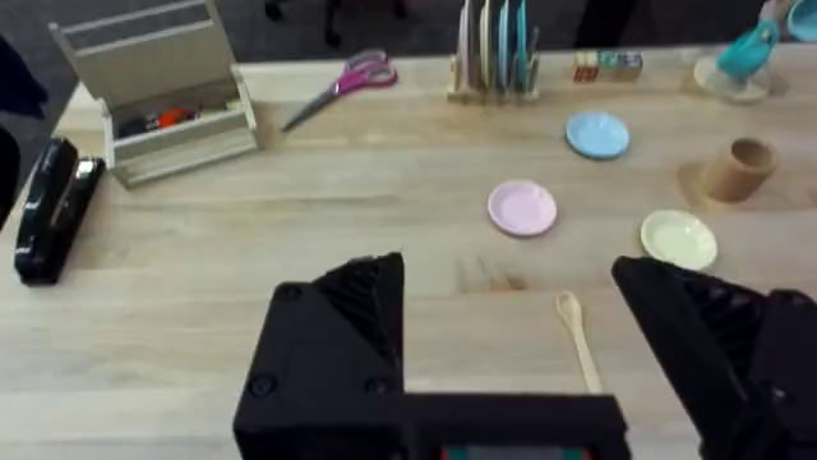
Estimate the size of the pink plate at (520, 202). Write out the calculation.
Actual span ~ 7.9 cm
Edge pixels: (488, 208), (555, 208)
Span in the image = 555 - 488 = 67 px
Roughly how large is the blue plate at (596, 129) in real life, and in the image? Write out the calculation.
Actual span ~ 7.8 cm
Edge pixels: (567, 136), (628, 136)
Span in the image = 628 - 567 = 61 px
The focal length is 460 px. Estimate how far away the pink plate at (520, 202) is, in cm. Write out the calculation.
Depth = focal length * actual span / span in the image = 460 * 7.9 / 67 = 54.2 cm
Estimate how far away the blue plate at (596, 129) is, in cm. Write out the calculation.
Depth = focal length * actual span / span in the image = 460 * 7.8 / 61 = 58.8 cm
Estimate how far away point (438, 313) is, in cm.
48.9
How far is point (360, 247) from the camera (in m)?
0.54
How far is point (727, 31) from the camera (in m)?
1.98
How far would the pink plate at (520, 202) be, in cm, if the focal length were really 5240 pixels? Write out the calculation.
Depth = focal length * actual span / span in the image = 5240 * 7.9 / 67 = 617.9 cm
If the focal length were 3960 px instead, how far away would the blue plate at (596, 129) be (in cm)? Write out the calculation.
Depth = focal length * actual span / span in the image = 3960 * 7.8 / 61 = 506.4 cm
